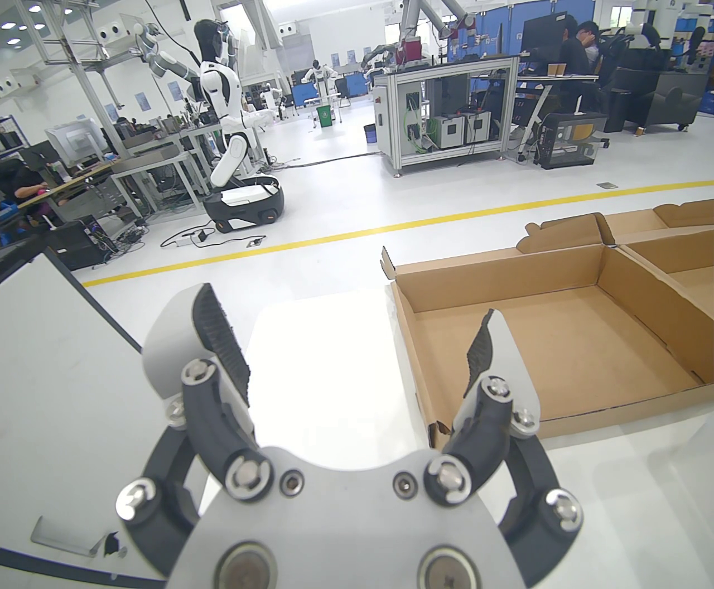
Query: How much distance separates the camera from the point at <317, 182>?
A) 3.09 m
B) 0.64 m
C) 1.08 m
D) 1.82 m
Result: A) 3.09 m
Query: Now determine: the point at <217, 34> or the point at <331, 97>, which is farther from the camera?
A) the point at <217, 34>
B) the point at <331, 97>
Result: B) the point at <331, 97>
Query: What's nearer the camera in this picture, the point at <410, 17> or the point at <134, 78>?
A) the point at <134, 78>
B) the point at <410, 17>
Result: B) the point at <410, 17>
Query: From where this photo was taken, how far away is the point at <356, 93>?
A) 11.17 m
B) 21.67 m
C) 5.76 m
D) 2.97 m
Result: C) 5.76 m
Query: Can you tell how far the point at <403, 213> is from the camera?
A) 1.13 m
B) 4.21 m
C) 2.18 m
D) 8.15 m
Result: C) 2.18 m
